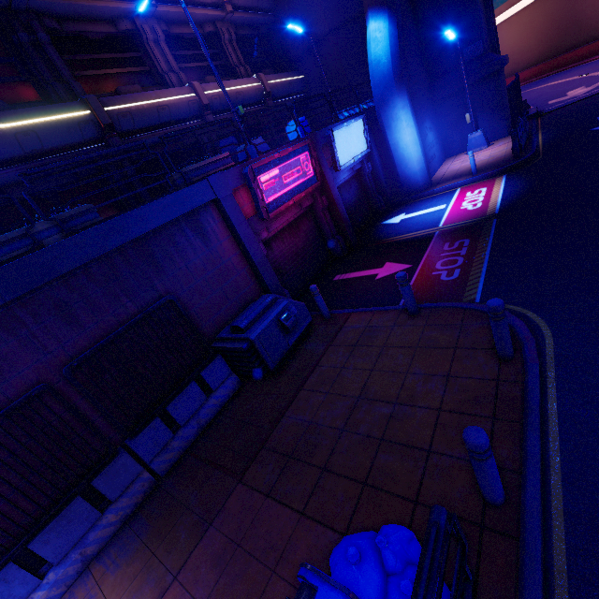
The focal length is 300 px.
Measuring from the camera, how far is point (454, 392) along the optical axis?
15.4ft

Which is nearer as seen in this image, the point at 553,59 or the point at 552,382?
the point at 552,382

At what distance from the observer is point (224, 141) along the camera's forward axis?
16281 mm

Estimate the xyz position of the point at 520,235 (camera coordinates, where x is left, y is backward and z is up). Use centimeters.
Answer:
(-600, -812, 174)

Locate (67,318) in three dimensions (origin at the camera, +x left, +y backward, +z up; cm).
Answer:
(429, -555, -36)

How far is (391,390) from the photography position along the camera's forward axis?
17.3ft

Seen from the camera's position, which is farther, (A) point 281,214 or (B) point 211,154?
(B) point 211,154

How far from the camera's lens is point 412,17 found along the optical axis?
16625 mm

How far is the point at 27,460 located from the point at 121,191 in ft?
33.0

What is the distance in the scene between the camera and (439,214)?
12.1 meters

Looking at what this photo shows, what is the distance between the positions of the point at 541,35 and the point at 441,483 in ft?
174

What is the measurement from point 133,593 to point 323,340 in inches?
216

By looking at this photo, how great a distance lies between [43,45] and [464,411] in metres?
16.4

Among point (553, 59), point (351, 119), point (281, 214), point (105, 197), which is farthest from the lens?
point (553, 59)

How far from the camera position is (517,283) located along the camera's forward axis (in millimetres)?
6543

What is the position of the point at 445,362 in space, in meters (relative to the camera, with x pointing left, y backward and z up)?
(-2.58, -5.29, -1.11)

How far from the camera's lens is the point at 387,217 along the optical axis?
1492cm

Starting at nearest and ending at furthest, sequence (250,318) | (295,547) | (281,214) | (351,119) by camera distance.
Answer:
(295,547), (250,318), (281,214), (351,119)

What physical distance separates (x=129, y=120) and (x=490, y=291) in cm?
1358

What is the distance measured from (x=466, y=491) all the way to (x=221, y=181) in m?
8.11

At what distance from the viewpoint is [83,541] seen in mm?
4977

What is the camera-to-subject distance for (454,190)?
13.9 m

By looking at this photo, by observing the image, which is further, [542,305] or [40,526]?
[542,305]
